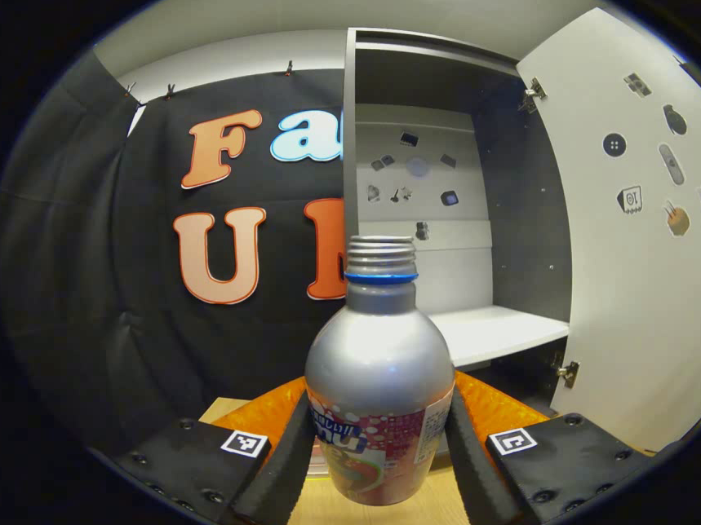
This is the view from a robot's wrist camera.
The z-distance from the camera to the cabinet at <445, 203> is 22.7 inches.
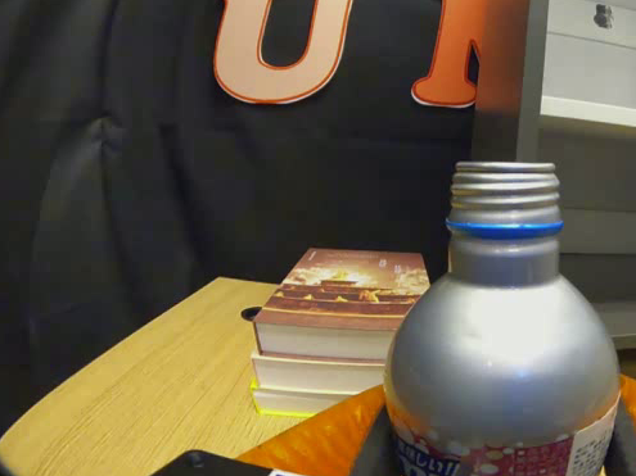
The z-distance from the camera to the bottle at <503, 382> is 3.1 inches.
